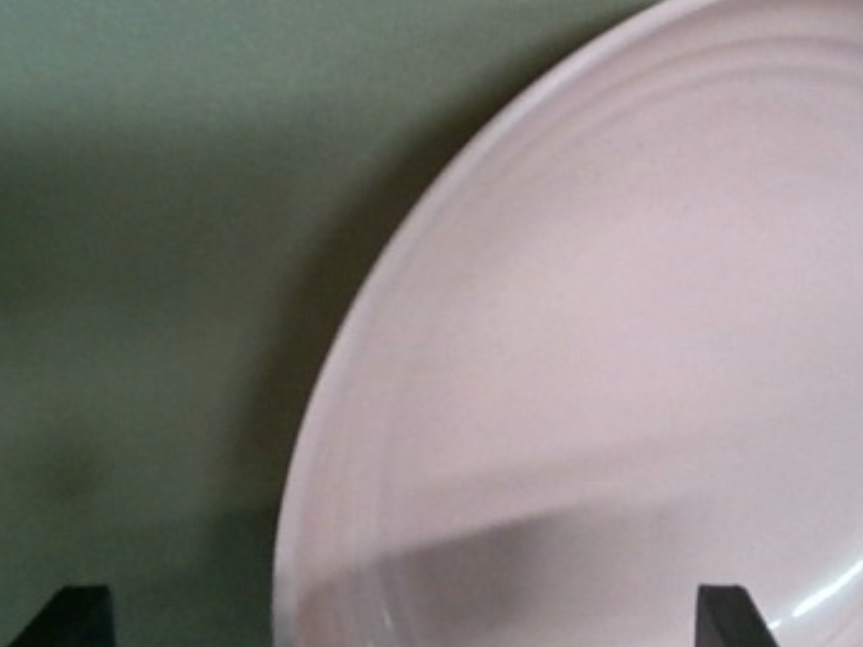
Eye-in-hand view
Relative to the gripper, how far over to the left or right is the pink plate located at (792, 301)? Reply in plain English.

Roughly 7.5 centimetres right for the pink plate.

What's the approach distance from the fingertips to the pink plate? Reply in plain English.

I'd say 3.6 centimetres.

